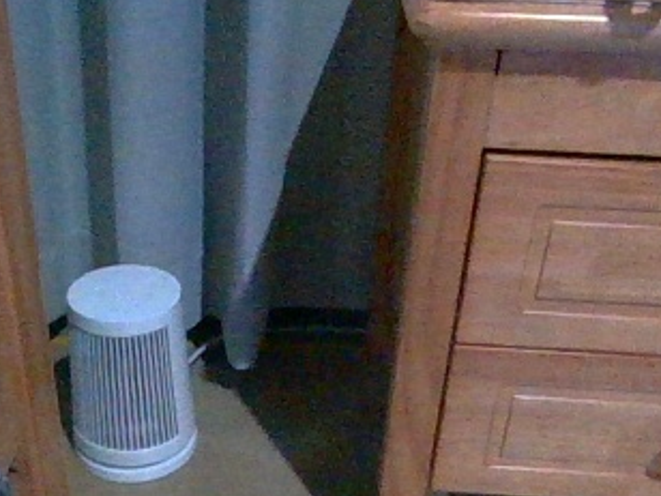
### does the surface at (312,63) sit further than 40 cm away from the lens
Yes

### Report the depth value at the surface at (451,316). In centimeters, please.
62.8 cm

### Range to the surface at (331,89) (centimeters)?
91.6 cm

